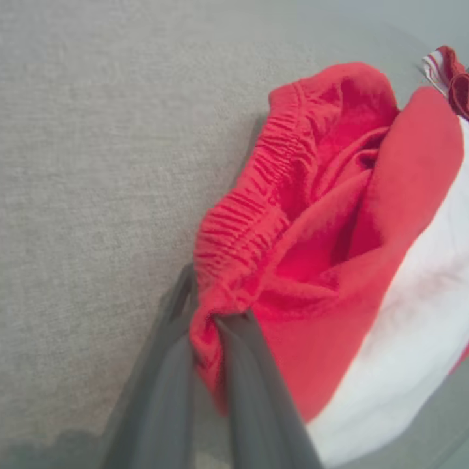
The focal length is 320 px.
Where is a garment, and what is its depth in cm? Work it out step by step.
Location: (377, 238)
Edges: (237, 180), (467, 353)
Size in pixels = √((467 − 237)² + (353 − 180)²) = 288 px
Real size ≈ 12.1 cm
Distance from the camera = focal length × real size ÷ size in pixels = 320 × 12.1 ÷ 288 = 13.4 cm
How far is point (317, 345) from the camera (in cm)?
10.9
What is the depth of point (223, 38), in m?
0.249
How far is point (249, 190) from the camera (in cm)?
13.9
